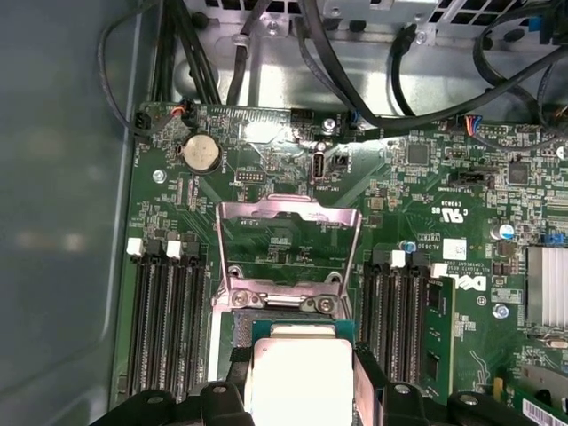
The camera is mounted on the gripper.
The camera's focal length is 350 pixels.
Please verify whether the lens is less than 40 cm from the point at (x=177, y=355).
yes
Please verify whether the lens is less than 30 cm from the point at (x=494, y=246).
yes
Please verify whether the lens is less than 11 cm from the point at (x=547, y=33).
no
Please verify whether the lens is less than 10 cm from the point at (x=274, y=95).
no
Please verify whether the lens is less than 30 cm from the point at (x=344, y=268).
yes
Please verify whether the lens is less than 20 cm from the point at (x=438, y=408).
yes
